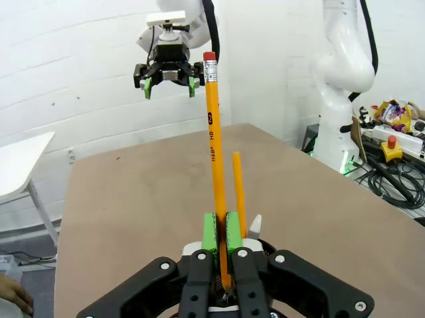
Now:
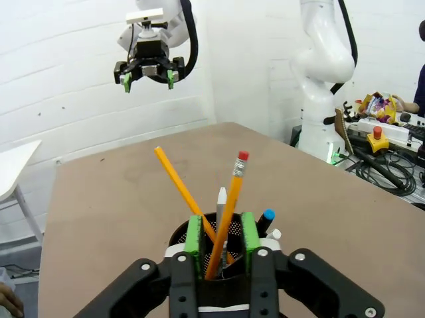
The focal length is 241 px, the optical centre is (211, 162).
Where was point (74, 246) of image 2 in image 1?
[89, 250]
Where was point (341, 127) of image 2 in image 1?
[357, 135]
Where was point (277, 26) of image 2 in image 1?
[295, 23]
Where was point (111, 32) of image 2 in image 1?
[127, 24]
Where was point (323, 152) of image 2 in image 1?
[337, 160]
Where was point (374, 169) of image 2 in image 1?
[385, 179]
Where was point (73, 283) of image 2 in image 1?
[89, 289]
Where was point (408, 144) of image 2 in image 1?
[421, 156]
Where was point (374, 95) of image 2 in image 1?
[390, 103]
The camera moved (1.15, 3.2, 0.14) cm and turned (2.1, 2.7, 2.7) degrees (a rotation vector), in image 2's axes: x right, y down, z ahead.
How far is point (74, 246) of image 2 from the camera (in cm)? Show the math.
In image 1: (89, 250)
Lens distortion: too large to triangulate
Depth ≈ 32.0 cm
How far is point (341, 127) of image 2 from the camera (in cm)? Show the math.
In image 1: (357, 135)
Lens distortion: too large to triangulate
Depth ≈ 71.5 cm
